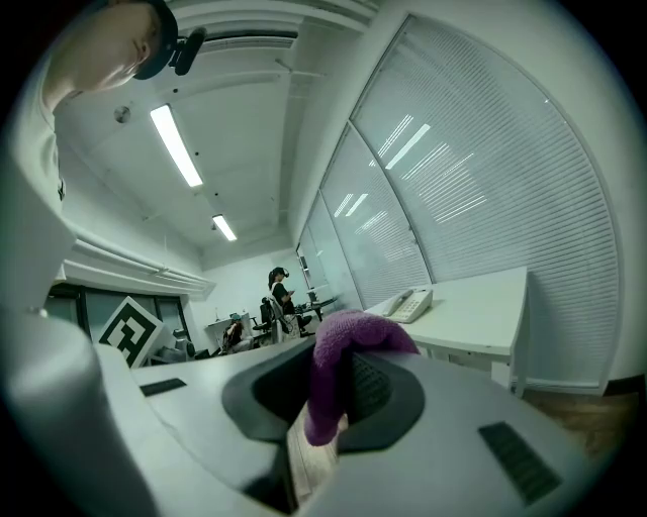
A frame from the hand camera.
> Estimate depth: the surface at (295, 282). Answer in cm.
488.8 centimeters.
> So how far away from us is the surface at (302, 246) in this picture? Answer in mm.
4139 millimeters.
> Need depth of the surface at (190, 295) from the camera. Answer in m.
3.218 meters.
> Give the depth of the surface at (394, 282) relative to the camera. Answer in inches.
51.4 inches.
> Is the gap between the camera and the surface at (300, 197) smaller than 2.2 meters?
No.
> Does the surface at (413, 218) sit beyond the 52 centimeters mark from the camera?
Yes.
